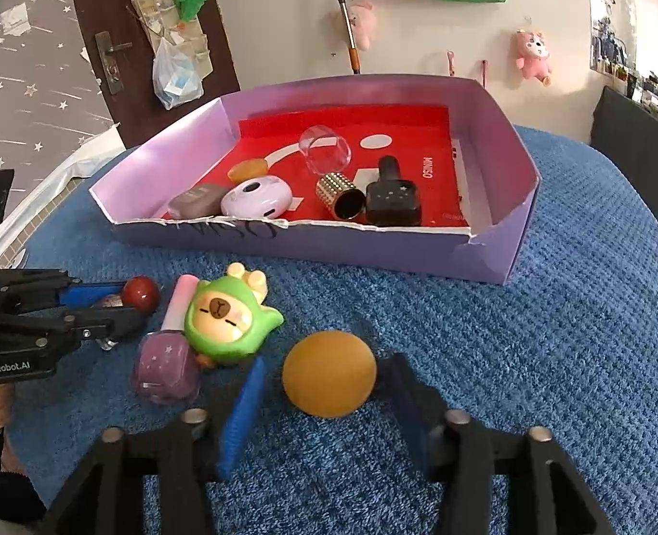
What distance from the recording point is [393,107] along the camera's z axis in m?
0.283

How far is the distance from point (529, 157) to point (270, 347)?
0.512 ft

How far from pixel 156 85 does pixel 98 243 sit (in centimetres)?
91.6

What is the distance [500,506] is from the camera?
7.1 cm

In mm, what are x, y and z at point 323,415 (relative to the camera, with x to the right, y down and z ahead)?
(-2, 58, 106)

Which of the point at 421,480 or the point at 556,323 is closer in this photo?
the point at 421,480

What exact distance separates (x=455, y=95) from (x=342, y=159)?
0.489ft

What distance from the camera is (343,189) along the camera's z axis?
0.613 ft

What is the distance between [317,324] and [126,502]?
4.62 inches

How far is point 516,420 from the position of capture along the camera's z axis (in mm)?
95

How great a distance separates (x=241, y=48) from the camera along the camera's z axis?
3.777 ft

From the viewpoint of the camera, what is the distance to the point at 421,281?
0.513ft

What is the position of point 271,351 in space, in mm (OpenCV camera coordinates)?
(-29, 41, 141)

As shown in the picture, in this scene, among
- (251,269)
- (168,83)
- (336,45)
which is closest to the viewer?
(251,269)

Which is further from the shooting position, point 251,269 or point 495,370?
point 251,269

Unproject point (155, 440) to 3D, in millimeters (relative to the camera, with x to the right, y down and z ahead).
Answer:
(-48, 47, 61)

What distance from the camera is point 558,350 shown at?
11.0 centimetres

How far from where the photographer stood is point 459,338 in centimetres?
12.9

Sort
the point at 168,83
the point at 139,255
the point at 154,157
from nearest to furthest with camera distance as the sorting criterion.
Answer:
the point at 139,255, the point at 154,157, the point at 168,83

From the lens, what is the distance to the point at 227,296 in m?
0.127

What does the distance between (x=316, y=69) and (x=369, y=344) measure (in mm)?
1436

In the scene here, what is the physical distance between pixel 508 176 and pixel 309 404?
157 mm

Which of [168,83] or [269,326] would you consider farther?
[168,83]
